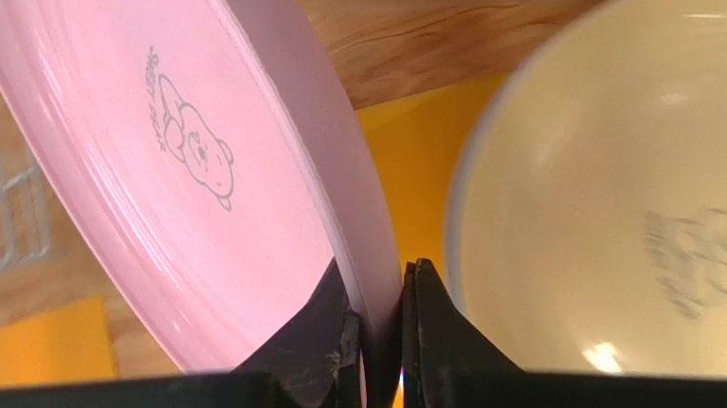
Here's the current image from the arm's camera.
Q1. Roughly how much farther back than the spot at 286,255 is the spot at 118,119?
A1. 4.3 centimeters

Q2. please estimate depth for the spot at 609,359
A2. 24.5 centimeters

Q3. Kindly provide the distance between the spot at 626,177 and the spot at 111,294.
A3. 37.2 centimeters

